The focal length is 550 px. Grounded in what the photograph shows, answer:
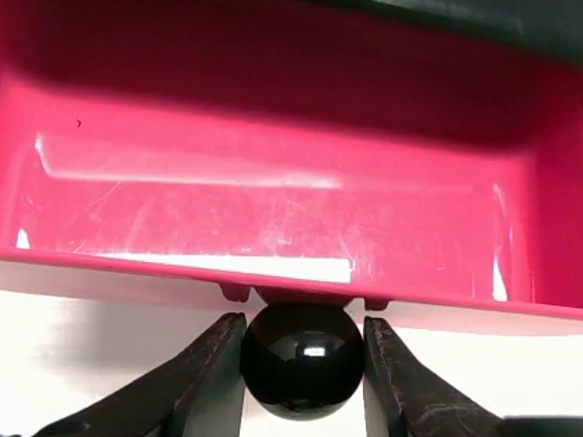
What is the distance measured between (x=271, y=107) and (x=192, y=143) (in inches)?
1.03

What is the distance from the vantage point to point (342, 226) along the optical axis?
0.169 meters

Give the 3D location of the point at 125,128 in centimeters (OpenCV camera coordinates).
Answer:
(-4.6, -2.5, 16.0)

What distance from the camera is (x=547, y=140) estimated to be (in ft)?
0.584

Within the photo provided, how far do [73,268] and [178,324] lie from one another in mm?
164

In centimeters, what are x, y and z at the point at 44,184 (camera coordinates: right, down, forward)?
(-6.6, -0.9, 15.1)

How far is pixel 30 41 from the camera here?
151 millimetres

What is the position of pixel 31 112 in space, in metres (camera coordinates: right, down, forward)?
(-0.069, -0.028, 0.153)

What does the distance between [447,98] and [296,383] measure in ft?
0.346

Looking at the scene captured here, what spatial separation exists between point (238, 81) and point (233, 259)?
0.172 feet

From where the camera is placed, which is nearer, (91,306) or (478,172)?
(478,172)

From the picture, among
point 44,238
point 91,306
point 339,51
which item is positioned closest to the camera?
point 44,238

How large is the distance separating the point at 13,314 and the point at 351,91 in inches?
7.51

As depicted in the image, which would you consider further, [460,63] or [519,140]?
[519,140]

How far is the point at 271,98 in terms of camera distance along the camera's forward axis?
16.9 centimetres

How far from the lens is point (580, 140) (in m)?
0.165

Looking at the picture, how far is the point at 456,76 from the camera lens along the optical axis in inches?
6.79

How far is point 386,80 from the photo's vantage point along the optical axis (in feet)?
0.571

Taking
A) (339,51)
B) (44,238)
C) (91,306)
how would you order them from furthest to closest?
1. (91,306)
2. (339,51)
3. (44,238)

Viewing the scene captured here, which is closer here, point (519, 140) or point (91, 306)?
point (519, 140)

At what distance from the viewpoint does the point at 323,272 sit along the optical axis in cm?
16.3

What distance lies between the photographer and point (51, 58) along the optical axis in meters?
0.155

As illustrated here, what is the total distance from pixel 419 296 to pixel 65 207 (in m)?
0.096
